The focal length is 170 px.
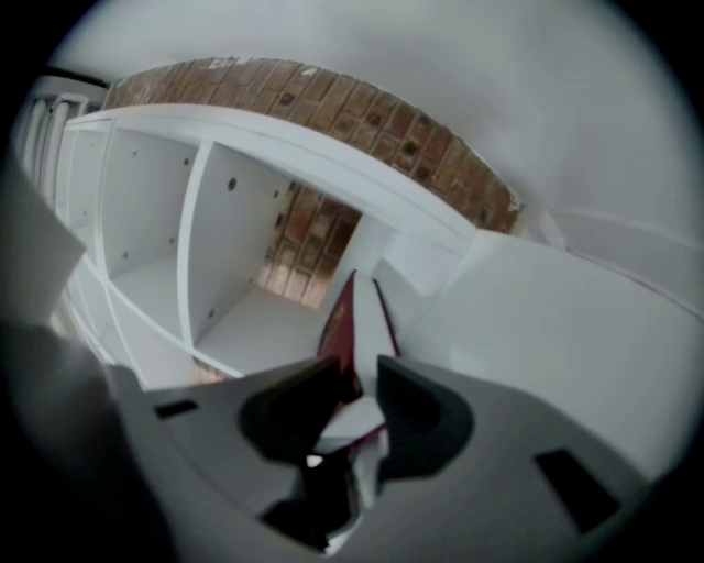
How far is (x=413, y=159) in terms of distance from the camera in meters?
0.37

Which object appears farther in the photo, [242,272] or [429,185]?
[429,185]

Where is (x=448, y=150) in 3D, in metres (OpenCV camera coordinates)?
(0.270, -0.363, 0.361)

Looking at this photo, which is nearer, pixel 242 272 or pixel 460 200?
pixel 242 272

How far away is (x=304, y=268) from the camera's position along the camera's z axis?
0.45m

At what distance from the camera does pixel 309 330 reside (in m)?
0.34

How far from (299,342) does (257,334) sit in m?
0.08

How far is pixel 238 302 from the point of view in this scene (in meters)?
0.30

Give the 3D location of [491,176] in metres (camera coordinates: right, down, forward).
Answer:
(0.433, -0.320, 0.381)

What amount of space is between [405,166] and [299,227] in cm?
32.2

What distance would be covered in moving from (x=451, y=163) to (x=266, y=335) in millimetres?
624

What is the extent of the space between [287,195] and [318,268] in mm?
210

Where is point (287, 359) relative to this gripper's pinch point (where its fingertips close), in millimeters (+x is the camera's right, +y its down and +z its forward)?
(-103, 83, 147)

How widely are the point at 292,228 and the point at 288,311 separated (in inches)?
8.39

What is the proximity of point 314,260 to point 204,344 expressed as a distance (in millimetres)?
316

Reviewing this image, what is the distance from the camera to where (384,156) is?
369 mm

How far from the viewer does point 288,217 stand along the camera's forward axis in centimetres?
39.7

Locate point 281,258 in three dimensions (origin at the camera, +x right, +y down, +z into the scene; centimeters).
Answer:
(-19.8, -5.4, 43.6)

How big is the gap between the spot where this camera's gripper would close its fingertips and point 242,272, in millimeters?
272

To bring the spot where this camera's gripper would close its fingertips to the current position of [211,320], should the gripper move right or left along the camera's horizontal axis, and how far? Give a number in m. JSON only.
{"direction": "left", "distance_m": 0.216}

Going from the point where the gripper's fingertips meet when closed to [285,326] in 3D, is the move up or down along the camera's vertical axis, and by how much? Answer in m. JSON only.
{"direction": "down", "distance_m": 0.043}

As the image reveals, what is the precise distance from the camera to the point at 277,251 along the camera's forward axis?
427 mm

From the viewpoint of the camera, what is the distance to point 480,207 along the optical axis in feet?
1.39

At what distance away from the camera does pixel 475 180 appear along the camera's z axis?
39.2 cm
